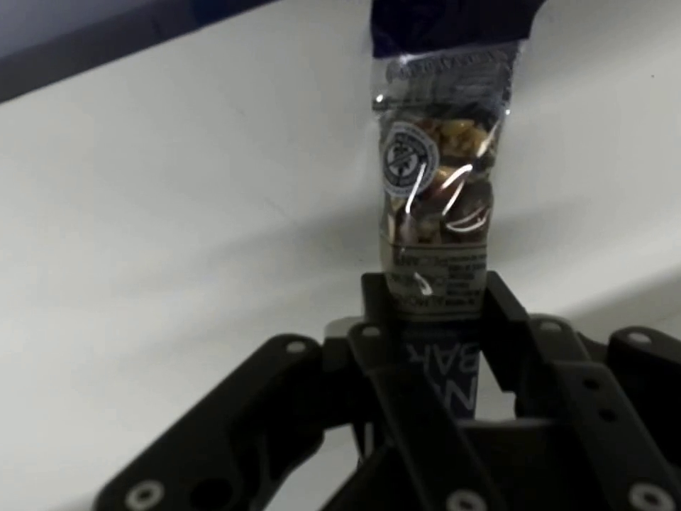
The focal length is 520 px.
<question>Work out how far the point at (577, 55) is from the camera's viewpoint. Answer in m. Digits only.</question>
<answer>0.158</answer>
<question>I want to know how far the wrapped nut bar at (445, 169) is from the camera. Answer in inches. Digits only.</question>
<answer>5.4</answer>
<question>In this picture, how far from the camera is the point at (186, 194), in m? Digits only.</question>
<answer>0.151</answer>
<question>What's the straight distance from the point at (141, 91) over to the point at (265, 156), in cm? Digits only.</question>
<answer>3.8</answer>
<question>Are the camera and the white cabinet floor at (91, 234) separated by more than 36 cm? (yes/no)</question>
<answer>no</answer>
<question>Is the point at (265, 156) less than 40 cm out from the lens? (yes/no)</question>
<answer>yes</answer>
